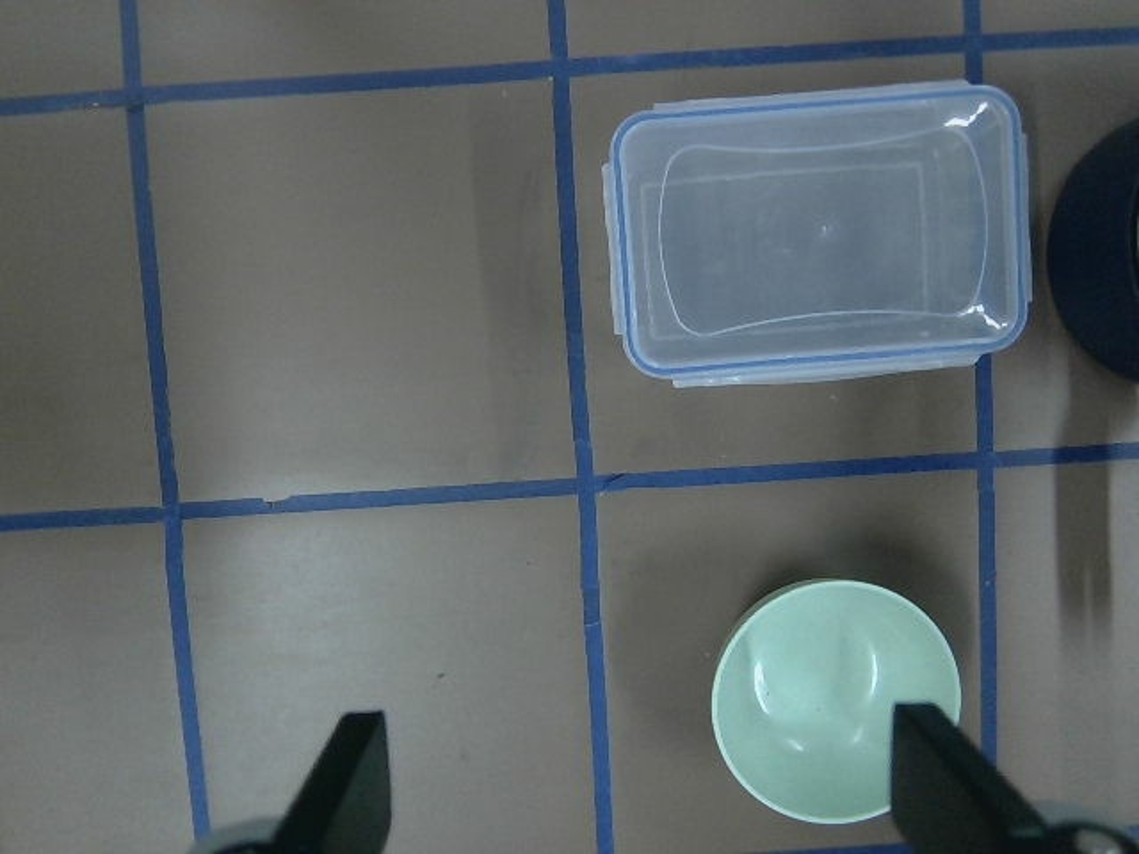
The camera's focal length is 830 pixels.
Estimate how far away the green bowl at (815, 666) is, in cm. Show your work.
Actual span ≈ 13.6 cm
Edge pixels: (752, 795), (903, 599)
Span in the image = √((903 - 752)² + (795 - 599)²) = 247 px
Distance from the camera = focal length · actual span / span in the image = 830 · 13.6 / 247 = 45.7 cm
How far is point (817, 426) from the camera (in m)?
0.49
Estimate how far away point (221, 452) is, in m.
0.49
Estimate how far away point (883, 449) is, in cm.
49.0
